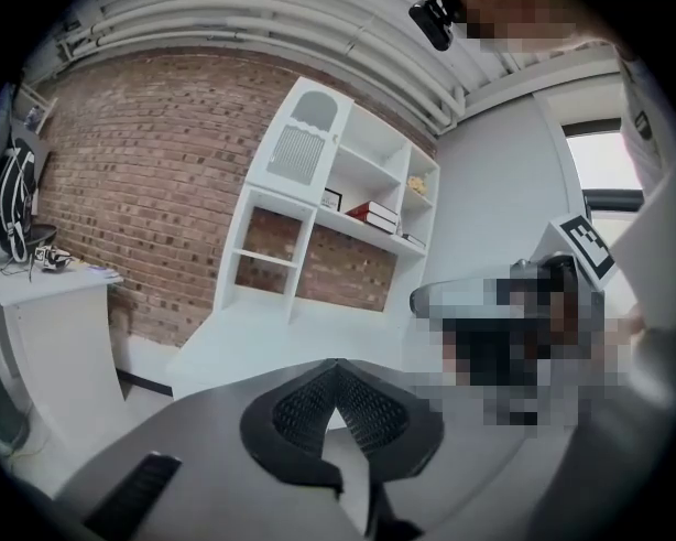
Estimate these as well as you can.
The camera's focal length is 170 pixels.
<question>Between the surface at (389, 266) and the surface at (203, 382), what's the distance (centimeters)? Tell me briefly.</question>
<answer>I get 117.7cm.</answer>
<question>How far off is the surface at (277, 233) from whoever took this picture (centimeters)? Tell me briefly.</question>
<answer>Approximately 86.7cm.</answer>
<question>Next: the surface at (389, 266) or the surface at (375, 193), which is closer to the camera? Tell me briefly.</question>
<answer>Going with the surface at (375, 193).</answer>
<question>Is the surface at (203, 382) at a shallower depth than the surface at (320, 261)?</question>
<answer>Yes.</answer>
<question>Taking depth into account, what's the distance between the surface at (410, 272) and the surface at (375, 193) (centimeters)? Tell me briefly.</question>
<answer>About 54.6cm apart.</answer>
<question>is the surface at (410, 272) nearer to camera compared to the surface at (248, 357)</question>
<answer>No.</answer>
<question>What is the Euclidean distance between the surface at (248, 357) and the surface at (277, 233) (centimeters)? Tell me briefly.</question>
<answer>I'd say 67.1cm.</answer>
